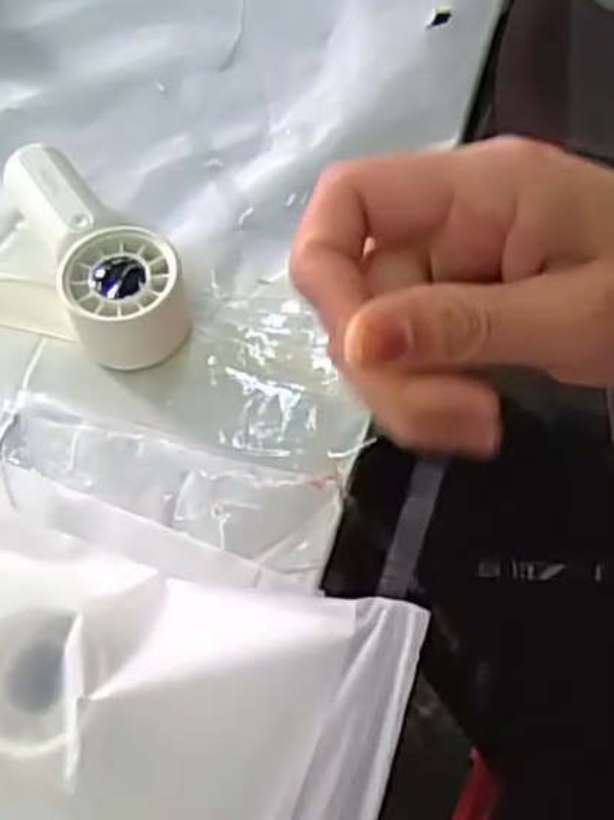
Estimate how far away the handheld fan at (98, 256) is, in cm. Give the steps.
Opposite edges: (42, 143), (150, 368)
Real size ≈ 10.2 cm
Size in the image = √((150 - 42)² + (368 - 143)²) = 250 px
Focal length ≈ 940 px
Distance = focal length · real size / size in the image = 940 · 10.2 / 250 = 38.4 cm
